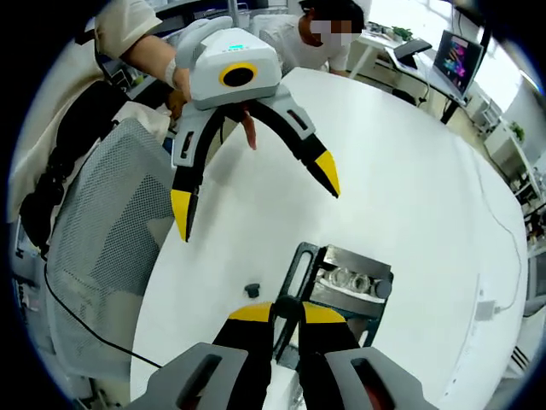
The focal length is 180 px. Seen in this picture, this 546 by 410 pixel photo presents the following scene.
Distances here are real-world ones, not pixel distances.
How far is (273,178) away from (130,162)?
21.6cm

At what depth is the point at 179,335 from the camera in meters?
0.177

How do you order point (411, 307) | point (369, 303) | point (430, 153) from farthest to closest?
point (430, 153) > point (411, 307) > point (369, 303)

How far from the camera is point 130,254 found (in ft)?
0.696

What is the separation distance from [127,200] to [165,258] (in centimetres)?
10.7

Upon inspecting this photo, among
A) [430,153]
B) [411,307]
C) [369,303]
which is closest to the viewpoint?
[369,303]

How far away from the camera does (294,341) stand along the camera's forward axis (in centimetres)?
16.0

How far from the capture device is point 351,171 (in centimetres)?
26.5

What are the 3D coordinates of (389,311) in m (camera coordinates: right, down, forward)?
(0.144, 0.126, 0.189)

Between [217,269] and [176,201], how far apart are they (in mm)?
109

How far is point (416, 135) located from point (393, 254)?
309 mm

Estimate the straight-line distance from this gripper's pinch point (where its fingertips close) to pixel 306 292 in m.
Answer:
0.066

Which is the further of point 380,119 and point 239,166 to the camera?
point 380,119

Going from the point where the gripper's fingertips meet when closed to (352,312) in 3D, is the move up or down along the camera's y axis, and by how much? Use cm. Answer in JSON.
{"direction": "down", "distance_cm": 3.3}

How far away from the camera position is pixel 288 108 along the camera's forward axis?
0.154 m

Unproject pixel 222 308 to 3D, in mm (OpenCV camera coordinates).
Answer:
(-75, 112, 195)

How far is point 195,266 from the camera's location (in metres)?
0.213

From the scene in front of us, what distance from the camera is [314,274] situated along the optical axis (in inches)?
7.52

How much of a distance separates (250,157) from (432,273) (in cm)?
35.0

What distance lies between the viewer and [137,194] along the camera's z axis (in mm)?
206

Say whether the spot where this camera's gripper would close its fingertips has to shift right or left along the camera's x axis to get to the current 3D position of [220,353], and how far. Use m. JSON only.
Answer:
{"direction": "left", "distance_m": 0.026}

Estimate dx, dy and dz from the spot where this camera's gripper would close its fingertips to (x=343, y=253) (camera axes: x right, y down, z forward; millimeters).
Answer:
(58, -25, 51)

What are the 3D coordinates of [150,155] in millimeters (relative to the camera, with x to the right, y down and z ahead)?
(-187, -88, 195)

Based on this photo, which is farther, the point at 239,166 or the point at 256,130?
the point at 256,130

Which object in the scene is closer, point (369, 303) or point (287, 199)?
point (369, 303)

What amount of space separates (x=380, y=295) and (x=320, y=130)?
11.07 inches

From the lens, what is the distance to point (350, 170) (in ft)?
0.870
